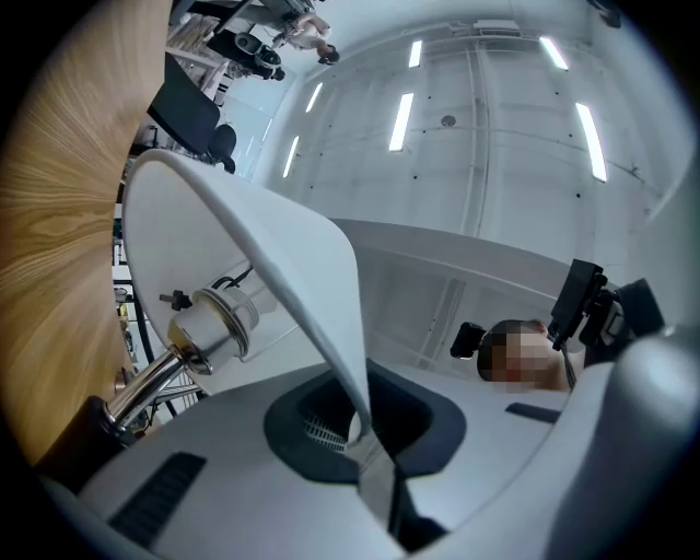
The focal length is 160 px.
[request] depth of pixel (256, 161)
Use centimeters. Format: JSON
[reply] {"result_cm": 394}
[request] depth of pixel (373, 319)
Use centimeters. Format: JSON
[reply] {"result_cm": 288}
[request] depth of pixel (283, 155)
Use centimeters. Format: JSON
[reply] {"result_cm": 416}
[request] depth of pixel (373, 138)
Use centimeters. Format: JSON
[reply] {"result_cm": 298}
